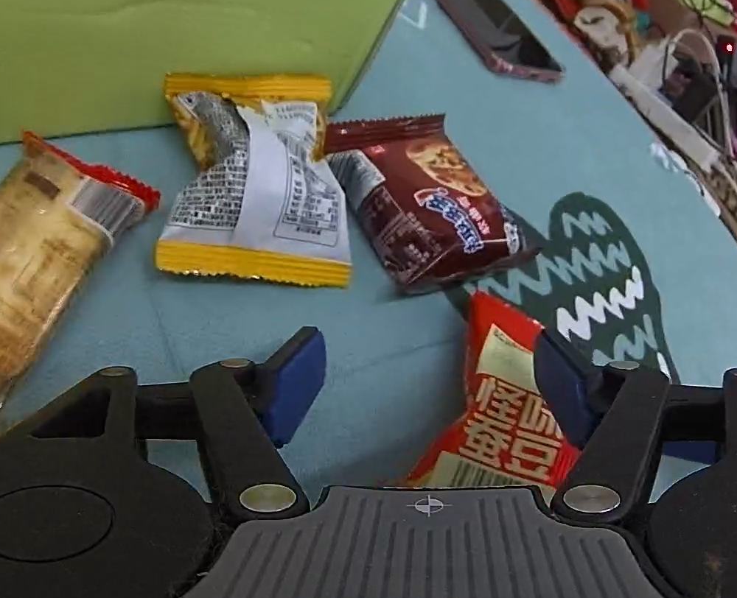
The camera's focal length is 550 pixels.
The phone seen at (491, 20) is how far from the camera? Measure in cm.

About 36.2 cm from the camera.

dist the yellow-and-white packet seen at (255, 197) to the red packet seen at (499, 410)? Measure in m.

Close to 0.098 m.

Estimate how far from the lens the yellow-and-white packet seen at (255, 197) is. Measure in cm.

Close to 16.6 cm.

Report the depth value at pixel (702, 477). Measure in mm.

Somewhere near 61 mm.

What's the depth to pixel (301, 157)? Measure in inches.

Maybe 7.1 in.

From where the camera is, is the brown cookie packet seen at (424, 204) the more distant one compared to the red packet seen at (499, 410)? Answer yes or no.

Yes

